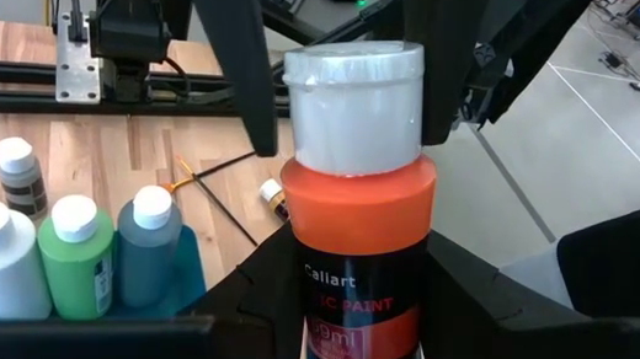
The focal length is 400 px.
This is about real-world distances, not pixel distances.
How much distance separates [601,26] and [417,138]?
19.849 feet

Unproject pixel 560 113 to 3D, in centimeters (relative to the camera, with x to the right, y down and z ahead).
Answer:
(188.9, -51.8, 310.0)

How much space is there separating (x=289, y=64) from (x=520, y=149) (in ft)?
9.21

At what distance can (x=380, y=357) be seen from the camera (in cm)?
8.5

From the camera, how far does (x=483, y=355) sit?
6.3cm

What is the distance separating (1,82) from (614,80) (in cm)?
503.0

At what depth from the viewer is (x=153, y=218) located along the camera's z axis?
307 mm

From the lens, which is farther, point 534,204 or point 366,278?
point 534,204

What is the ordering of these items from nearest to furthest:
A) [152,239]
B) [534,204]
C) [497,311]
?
1. [497,311]
2. [152,239]
3. [534,204]

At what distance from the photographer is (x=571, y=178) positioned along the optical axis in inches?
101.37

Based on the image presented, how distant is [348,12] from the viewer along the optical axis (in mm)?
848

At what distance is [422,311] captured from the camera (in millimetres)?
88

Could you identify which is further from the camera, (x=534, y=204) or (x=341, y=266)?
(x=534, y=204)

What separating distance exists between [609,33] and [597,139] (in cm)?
262.6

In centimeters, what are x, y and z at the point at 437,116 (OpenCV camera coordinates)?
(2.3, -1.3, 7.9)

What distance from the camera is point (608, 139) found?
3144 mm

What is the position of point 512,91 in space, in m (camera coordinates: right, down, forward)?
(0.729, -0.334, 1.494)

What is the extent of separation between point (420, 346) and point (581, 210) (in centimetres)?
279.1

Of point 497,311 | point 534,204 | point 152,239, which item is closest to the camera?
point 497,311

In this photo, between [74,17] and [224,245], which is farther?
[74,17]

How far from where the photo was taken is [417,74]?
7.0cm

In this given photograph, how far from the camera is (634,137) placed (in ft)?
11.03

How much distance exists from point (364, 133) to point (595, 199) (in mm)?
3018
